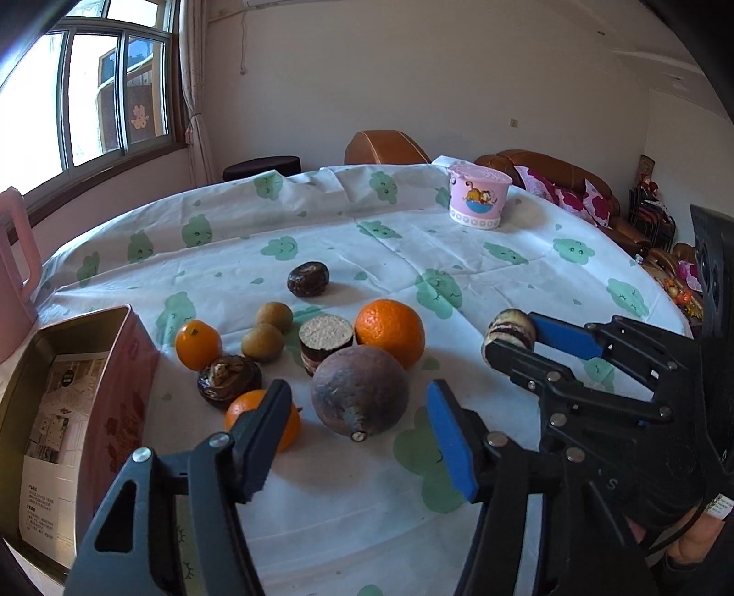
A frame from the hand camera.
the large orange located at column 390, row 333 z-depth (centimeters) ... 15.8
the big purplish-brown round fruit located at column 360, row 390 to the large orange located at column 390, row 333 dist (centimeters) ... 4.7
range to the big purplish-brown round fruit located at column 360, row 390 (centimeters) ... 12.2
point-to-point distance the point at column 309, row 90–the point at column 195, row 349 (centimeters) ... 245.8
